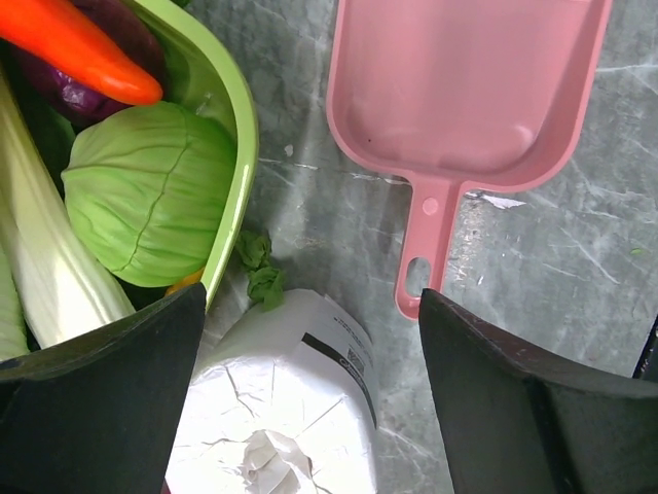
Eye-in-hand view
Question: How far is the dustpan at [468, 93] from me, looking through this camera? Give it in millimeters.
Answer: About 241mm.

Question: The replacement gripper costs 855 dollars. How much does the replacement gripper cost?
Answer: The replacement gripper costs 855 dollars.

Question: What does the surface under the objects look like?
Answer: It is a grey, marble-patterned surface with pale veins.

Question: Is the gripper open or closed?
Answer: Open

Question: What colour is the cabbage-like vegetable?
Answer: Light green

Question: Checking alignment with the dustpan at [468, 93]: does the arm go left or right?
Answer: Right.

